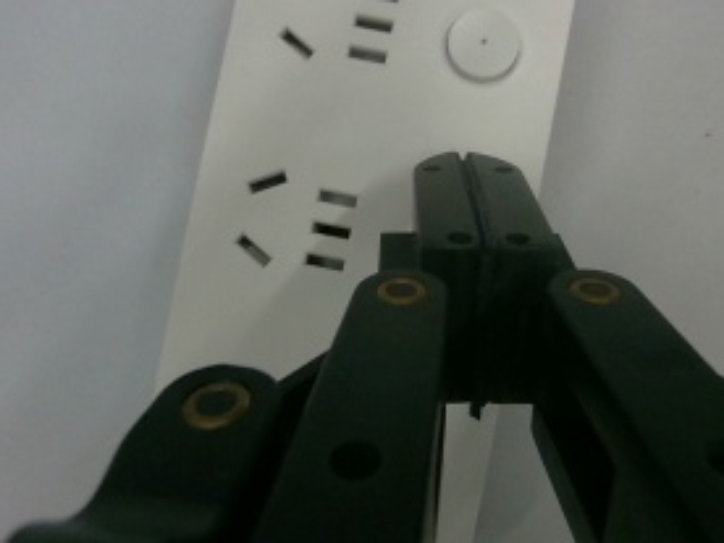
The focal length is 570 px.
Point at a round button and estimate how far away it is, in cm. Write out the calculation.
Location: (483, 43)
Edges: (447, 45), (520, 45)
Size in the image = 520 - 447 = 73 px
Physical size ≈ 1.5 cm
Depth = focal length · physical size / size in the image = 570 · 1.5 / 73 = 11.7 cm
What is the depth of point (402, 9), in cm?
11.8
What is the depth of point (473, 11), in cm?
11.7
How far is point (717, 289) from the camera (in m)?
0.14
